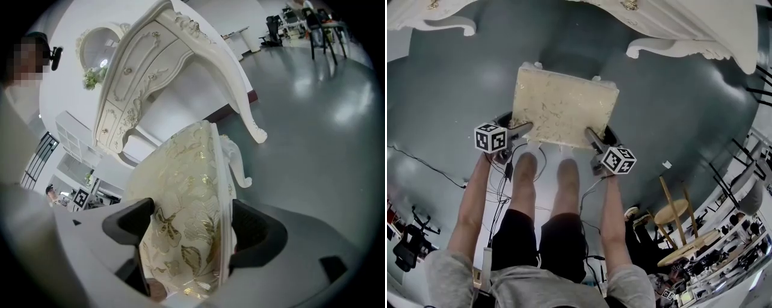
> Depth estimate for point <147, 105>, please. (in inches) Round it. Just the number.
22
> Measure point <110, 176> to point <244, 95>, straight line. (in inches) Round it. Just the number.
59
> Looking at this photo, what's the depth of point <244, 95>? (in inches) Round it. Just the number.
11
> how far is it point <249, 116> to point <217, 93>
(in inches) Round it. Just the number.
17
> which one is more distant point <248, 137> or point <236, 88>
point <248, 137>
